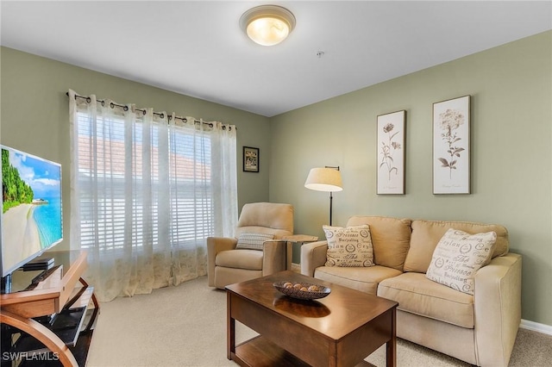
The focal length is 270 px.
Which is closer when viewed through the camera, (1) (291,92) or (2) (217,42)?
(2) (217,42)

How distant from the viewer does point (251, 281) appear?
6.56 ft

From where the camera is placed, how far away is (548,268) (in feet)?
7.07

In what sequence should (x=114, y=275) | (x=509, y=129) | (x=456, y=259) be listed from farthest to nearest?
1. (x=114, y=275)
2. (x=509, y=129)
3. (x=456, y=259)

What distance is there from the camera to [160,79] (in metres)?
3.14

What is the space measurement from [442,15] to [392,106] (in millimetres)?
1160

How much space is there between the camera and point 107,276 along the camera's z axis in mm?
2895

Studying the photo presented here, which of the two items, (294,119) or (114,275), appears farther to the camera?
(294,119)

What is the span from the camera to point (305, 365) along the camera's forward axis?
5.51ft

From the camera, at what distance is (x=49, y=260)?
1.84 meters

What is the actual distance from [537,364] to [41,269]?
3.27 metres

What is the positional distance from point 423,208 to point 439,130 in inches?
31.6

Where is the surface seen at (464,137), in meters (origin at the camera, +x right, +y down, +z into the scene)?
(1.77, -0.43, 2.55)

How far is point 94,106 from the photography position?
284 cm

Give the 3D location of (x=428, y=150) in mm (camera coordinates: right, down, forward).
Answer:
(1570, -343, 2807)

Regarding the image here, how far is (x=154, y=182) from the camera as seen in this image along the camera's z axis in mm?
3275

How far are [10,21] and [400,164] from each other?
3.65 m

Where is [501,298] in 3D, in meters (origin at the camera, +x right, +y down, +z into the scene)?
(1.34, 0.69, 1.62)

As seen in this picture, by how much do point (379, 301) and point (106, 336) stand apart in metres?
2.06

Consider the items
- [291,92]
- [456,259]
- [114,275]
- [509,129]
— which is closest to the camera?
[456,259]

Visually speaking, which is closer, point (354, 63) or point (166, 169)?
point (354, 63)

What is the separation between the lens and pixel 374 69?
9.37 ft

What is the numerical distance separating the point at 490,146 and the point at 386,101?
44.7 inches
